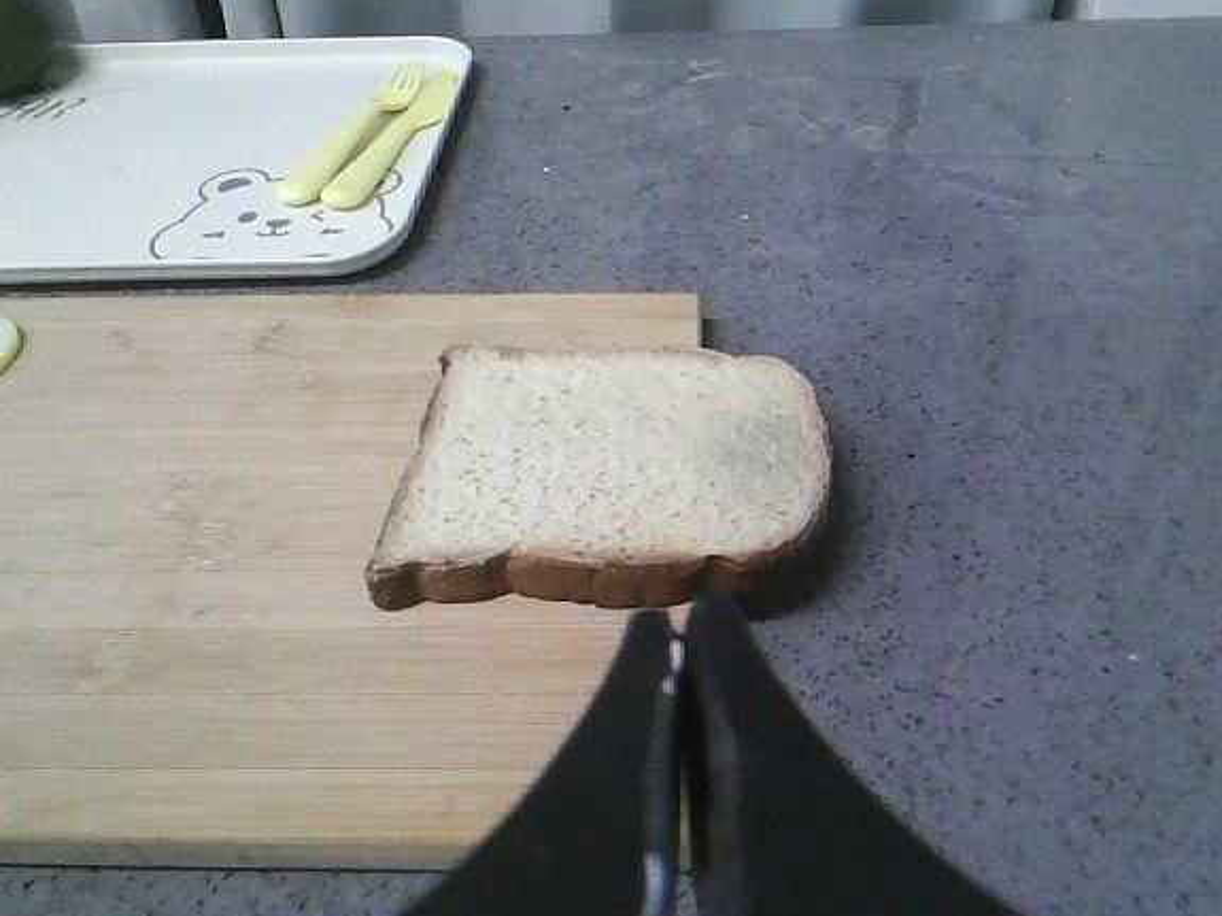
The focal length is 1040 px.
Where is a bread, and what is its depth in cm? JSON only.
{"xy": [617, 479], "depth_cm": 33.0}
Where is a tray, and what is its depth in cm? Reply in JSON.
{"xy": [149, 160], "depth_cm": 57.1}
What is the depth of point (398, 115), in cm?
60.7
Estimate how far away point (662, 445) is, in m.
0.342
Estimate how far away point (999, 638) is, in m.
0.320
